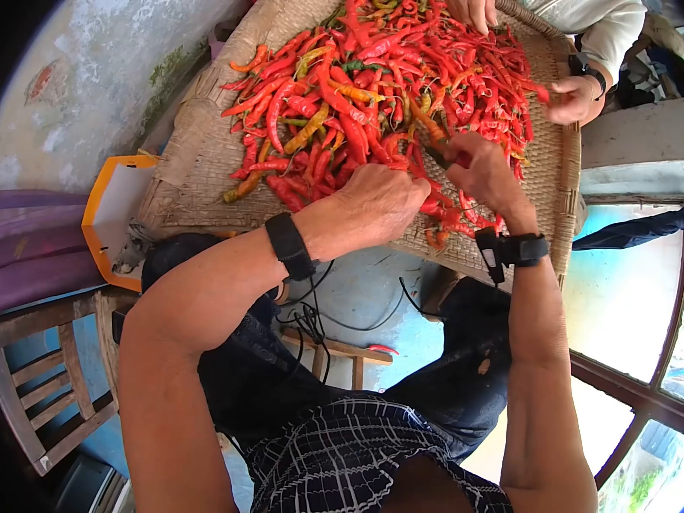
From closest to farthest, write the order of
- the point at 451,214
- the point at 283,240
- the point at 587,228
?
the point at 283,240 < the point at 451,214 < the point at 587,228

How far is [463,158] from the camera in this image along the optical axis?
0.31 metres

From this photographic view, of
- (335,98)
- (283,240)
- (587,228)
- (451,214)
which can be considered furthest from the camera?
(587,228)

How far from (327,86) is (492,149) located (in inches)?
8.21

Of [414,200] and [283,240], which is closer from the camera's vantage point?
[283,240]

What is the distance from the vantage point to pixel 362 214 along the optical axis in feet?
0.73

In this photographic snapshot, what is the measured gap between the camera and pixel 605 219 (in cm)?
61.8

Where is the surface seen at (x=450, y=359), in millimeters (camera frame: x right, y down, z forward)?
(162, 159, 354)

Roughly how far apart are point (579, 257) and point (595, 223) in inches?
6.67

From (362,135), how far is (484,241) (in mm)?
197

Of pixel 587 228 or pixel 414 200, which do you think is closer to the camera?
pixel 414 200

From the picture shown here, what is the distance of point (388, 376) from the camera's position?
0.74m

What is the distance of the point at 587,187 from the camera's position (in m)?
0.67

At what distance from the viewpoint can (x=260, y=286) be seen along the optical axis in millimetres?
198

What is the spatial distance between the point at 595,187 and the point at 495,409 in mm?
950

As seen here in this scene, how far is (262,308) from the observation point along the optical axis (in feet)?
1.01

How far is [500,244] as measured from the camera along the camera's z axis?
0.898 feet

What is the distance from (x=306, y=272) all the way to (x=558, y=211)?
0.44m

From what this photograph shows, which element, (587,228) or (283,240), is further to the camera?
(587,228)

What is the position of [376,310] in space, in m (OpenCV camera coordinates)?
(0.094, 0.150, 0.712)

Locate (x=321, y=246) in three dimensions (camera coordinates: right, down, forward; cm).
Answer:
(-1.6, -0.8, 20.8)

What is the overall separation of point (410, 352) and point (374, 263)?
0.30m

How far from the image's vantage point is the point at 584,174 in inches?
25.31
